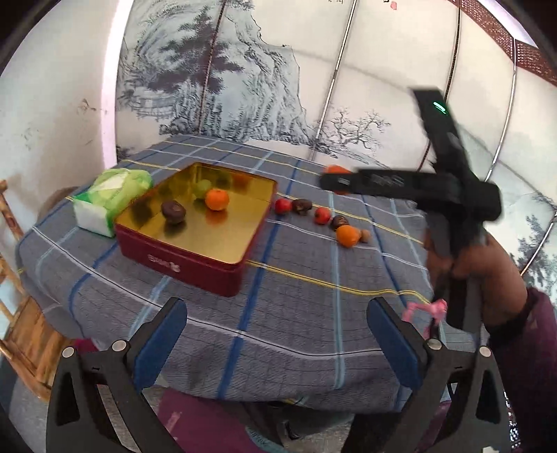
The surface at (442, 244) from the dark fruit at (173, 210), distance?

Around 0.330 m, point to point.

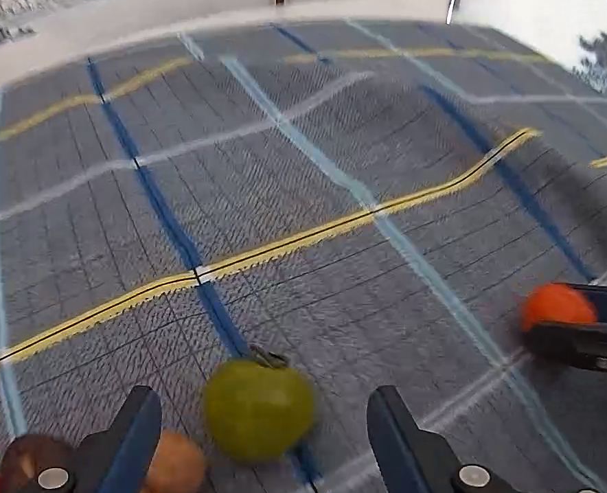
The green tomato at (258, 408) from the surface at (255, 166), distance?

Around 0.163 m, point to point.

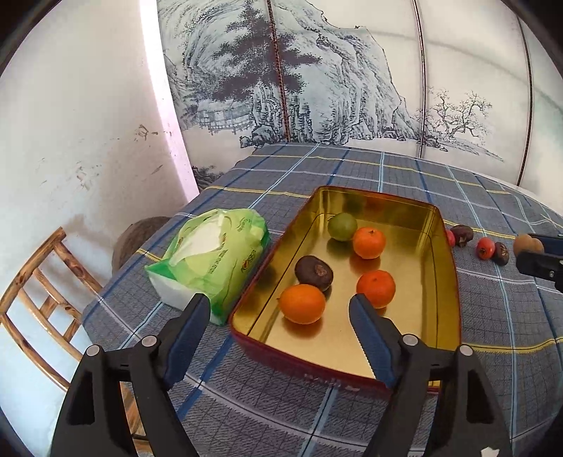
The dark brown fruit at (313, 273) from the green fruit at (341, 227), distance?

Around 0.082 m, point to point.

